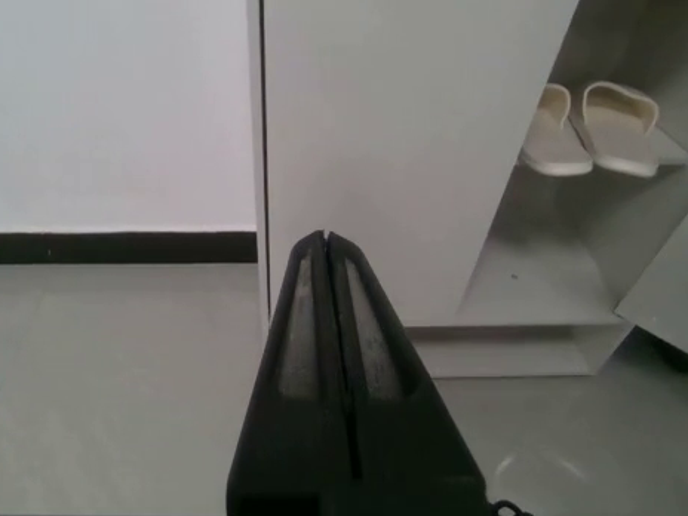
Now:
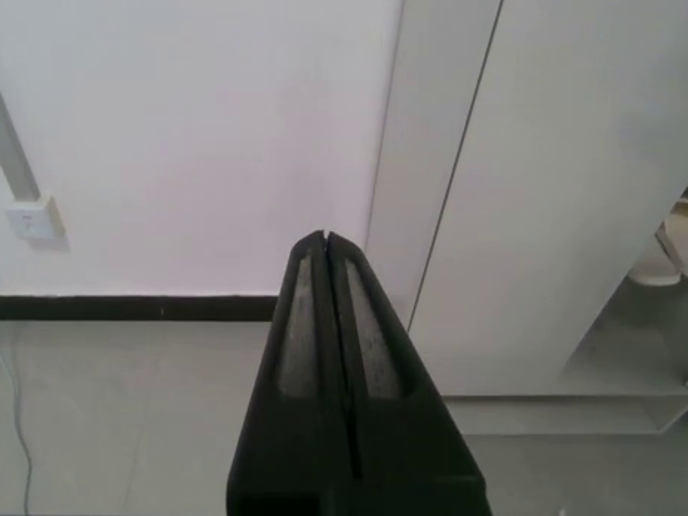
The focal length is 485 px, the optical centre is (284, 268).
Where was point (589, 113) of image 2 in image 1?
out of view
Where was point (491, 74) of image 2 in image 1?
out of view
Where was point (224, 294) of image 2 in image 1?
[111, 231]
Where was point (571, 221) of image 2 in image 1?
[426, 62]
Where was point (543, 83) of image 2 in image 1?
out of view
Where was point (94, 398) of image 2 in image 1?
out of view
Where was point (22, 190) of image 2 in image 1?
out of view
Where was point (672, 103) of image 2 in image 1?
out of view
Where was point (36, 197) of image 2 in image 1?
out of view
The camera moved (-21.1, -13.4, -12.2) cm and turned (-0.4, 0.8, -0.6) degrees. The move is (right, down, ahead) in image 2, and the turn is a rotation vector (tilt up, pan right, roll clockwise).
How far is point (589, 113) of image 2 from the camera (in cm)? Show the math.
In image 1: out of view, so can't triangulate
Depth: about 46.4 cm
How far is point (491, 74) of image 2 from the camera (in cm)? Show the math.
In image 1: out of view, so can't triangulate
Depth: about 43.0 cm
